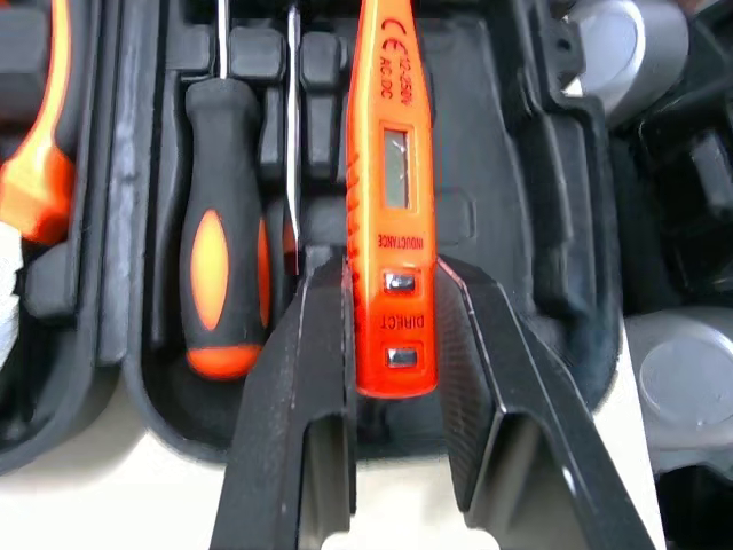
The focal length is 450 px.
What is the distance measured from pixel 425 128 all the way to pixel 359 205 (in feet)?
0.086

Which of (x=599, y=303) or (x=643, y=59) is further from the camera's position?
(x=643, y=59)

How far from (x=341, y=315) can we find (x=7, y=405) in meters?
0.116

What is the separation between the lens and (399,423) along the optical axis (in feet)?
0.442

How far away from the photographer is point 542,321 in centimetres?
15.3

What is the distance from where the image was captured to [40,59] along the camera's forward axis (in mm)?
139

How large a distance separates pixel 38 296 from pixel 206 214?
0.180 ft

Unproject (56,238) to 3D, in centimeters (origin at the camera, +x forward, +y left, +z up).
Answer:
(13.6, 9.5, 1.1)

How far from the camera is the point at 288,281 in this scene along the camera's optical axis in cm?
14.2

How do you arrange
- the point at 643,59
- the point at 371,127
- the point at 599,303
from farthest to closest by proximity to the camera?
the point at 643,59
the point at 599,303
the point at 371,127

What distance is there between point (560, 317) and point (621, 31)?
271 millimetres

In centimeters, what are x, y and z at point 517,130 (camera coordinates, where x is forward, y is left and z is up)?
(16.0, -5.3, 5.2)

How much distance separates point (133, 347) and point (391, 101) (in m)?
0.092

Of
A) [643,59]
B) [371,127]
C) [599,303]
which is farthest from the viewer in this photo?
[643,59]

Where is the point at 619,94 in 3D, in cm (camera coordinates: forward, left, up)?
(32.5, -18.4, 13.2)

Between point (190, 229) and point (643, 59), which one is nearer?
point (190, 229)

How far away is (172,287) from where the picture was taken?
0.131 meters

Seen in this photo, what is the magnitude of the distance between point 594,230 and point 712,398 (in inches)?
8.94

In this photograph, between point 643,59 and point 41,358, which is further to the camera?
point 643,59

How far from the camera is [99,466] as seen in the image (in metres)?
0.150

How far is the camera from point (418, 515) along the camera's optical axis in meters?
0.152

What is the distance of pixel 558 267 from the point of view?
0.468 feet

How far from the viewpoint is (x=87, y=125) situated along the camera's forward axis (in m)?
0.129
